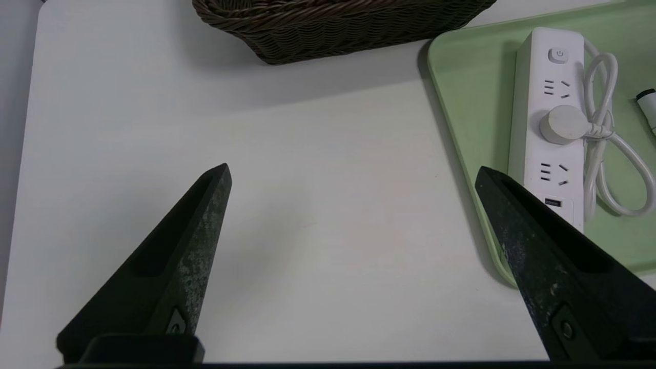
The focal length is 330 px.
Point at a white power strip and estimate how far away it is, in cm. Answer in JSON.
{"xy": [556, 127], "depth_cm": 26.8}
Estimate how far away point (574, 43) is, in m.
0.311
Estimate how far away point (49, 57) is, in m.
0.373
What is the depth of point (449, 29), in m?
0.345
